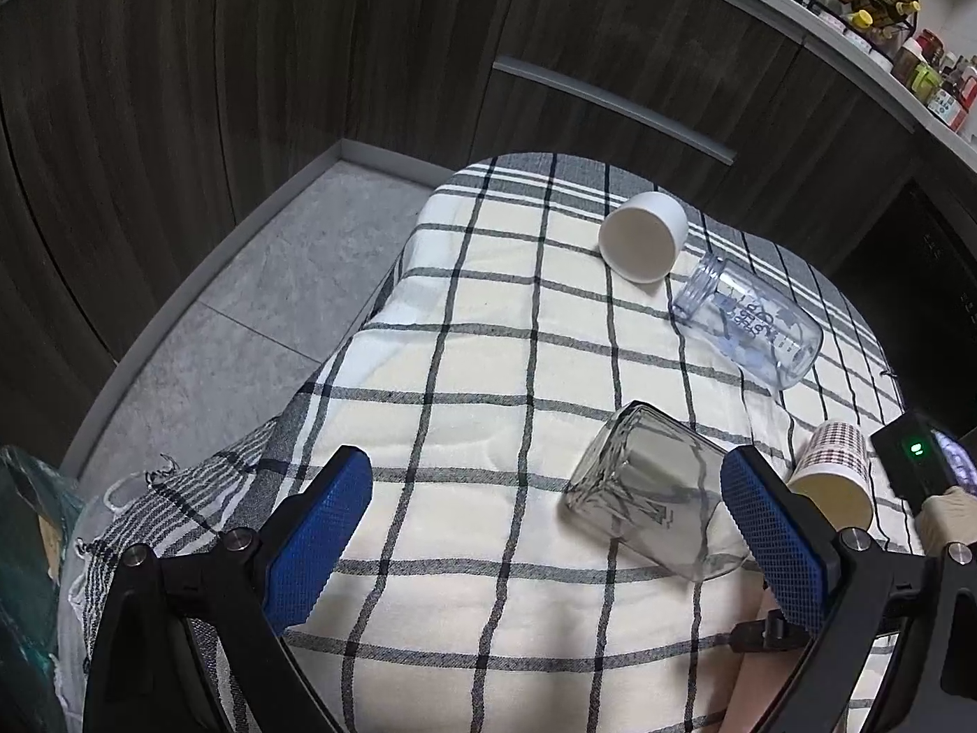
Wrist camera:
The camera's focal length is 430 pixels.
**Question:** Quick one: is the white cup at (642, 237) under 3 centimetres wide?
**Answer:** no

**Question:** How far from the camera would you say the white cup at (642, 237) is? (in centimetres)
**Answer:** 34.0 centimetres

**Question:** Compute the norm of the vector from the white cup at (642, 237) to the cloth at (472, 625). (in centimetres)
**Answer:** 29.9 centimetres

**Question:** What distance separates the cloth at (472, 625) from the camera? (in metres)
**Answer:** 0.170 metres

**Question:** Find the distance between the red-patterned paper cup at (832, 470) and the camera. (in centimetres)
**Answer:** 22.2 centimetres

